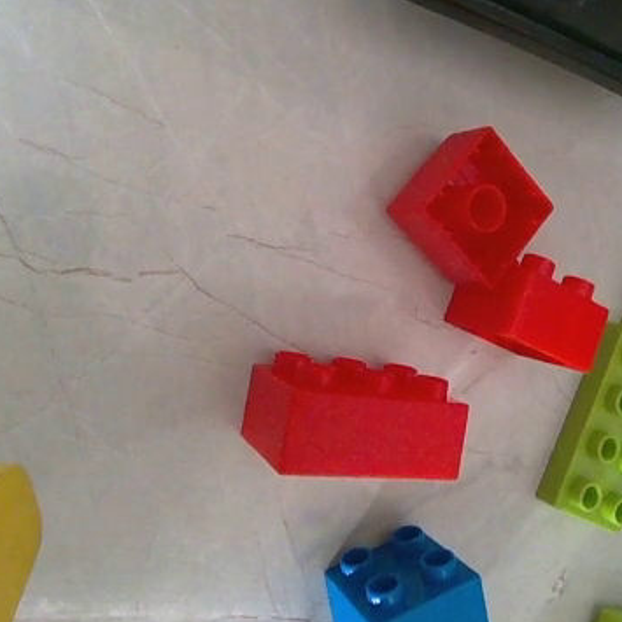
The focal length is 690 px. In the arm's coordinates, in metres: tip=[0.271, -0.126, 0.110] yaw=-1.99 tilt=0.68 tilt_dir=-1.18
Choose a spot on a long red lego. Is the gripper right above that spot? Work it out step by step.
Long red lego: at (353, 417)
Where the gripper would land: (200, 385)
Gap right in the image ≈ 0.026 m
Gap up in the image ≈ -0.005 m
Image right, in the arm's axes = (cos(yaw), sin(yaw)) = (cos(-1.99), sin(-1.99)) = (-0.407, -0.913)
Image up, in the arm's axes = (-sin(yaw), cos(yaw)) = (0.913, -0.407)
Move = gap right × image right + gap up × image up = 0.026 × (-0.407, -0.913) + (-0.005) × (0.913, -0.407) = (-0.015, -0.022) m
New position = tip + move = (0.271, -0.126) + (-0.015, -0.022) = (0.256, -0.148) m
Length of the move = √((-0.015)² + (-0.022)²) = 0.027 m
Lined up (within 0.02 m)? 0.027 ≥ 0.02, so no
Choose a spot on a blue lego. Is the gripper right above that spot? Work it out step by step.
Blue lego: at (410, 594)
Where the gripper would land: (200, 385)
Gap right in the image ≈ 0.046 m
Gap up in the image ≈ -0.053 m
Image right, in the arm's axes = (cos(yaw), sin(yaw)) = (cos(-1.99), sin(-1.99)) = (-0.407, -0.913)
Image up, in the arm's axes = (-sin(yaw), cos(yaw)) = (0.913, -0.407)
Move = gap right × image right + gap up × image up = 0.046 × (-0.407, -0.913) + (-0.053) × (0.913, -0.407) = (-0.067, -0.020) m
New position = tip + move = (0.271, -0.126) + (-0.067, -0.020) = (0.204, -0.146) m
Length of the move = √((-0.067)² + (-0.020)²) = 0.070 m
Lined up (within 0.02 m)? 0.070 ≥ 0.02, so no
